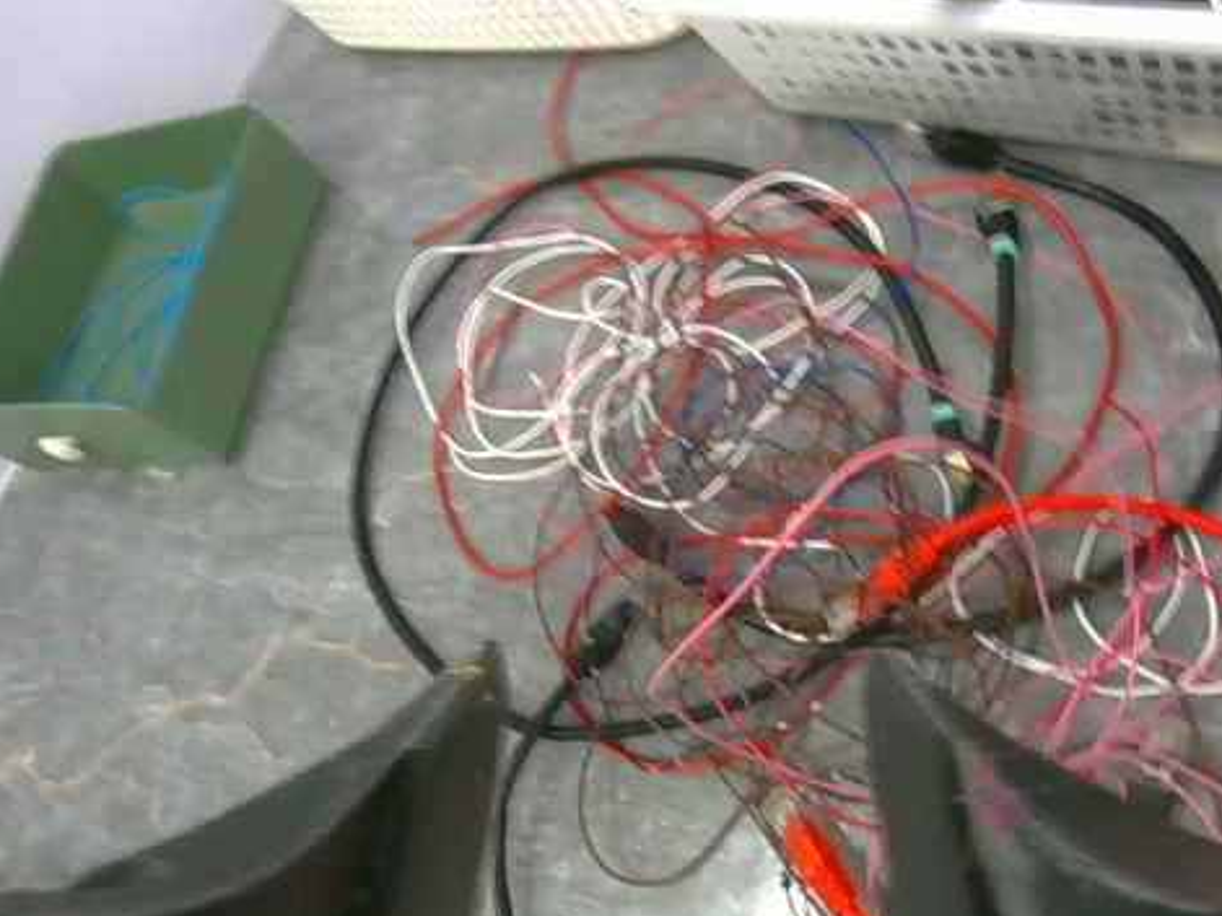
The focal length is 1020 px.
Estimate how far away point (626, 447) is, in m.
0.435
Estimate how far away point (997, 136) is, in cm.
42.3
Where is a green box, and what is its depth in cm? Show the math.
Location: (71, 247)
Endpoints: (61, 461), (208, 112)
Apparent size = sqrt((208 - 61)**2 + (461 - 112)**2) = 379 px
True size ~ 21.5 cm
Distance from the camera = focal length * true size / apparent size = 1020 * 21.5 / 379 = 57.9 cm
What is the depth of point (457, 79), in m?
0.591
